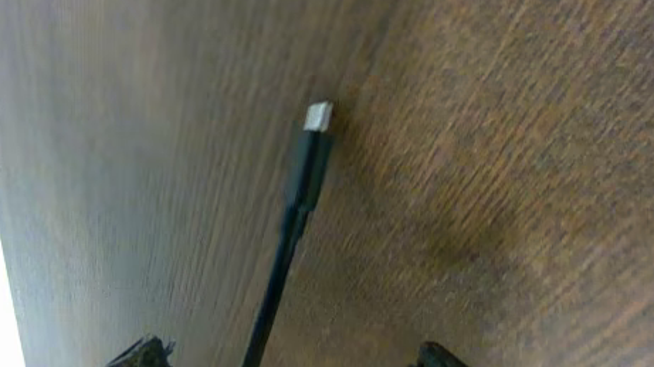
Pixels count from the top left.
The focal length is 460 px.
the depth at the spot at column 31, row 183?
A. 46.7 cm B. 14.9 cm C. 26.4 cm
C.
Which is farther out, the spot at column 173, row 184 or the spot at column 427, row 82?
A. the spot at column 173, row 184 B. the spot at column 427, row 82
A.
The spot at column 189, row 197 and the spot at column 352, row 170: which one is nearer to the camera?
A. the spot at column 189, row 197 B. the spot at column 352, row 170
B.
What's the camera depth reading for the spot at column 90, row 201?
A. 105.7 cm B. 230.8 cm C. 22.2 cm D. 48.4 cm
C.
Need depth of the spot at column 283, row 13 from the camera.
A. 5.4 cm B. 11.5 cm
B.
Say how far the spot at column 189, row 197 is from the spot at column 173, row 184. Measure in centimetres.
0.9 cm
